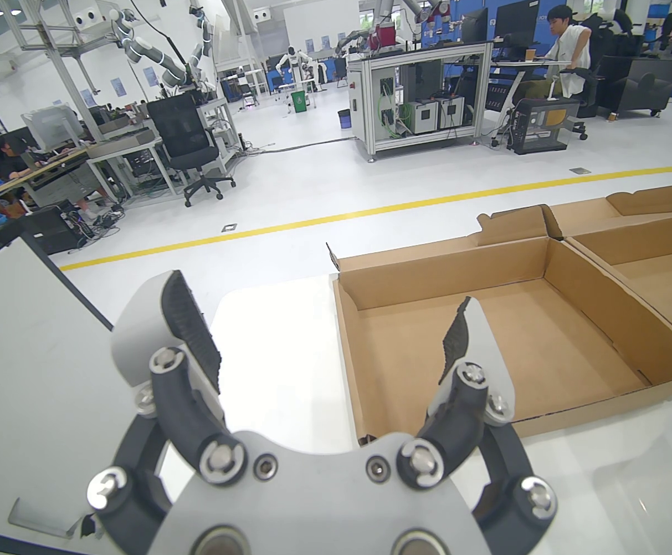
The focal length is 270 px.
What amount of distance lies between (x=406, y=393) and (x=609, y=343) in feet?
0.827

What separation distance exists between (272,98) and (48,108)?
442.9 cm

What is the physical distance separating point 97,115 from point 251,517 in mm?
5101

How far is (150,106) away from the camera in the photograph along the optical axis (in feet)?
8.287

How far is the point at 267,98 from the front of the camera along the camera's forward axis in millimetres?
5969

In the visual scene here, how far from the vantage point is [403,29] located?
325.2 cm

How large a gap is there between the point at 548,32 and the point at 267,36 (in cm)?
535.9

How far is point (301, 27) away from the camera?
5.105m

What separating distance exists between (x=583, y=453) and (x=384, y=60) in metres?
3.144

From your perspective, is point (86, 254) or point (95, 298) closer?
point (95, 298)

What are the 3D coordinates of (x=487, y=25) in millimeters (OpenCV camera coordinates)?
(1500, -2482, 2505)

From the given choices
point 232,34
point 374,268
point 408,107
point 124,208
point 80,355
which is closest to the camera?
point 374,268

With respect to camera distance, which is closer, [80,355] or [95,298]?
[80,355]

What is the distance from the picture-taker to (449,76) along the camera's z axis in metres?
3.446

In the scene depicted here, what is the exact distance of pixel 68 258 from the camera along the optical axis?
2.408m

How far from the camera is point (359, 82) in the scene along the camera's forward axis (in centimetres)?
268.5

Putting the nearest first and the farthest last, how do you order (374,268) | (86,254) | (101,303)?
(374,268), (101,303), (86,254)

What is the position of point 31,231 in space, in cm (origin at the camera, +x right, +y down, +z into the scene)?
(-317.4, -48.8, 240.4)

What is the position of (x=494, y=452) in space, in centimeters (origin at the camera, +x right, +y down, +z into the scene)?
(4.5, 5.0, 7.4)

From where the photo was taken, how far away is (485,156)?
2.707m

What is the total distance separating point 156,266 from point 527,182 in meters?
3.113

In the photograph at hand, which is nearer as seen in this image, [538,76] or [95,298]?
[95,298]

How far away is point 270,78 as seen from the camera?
5.835m
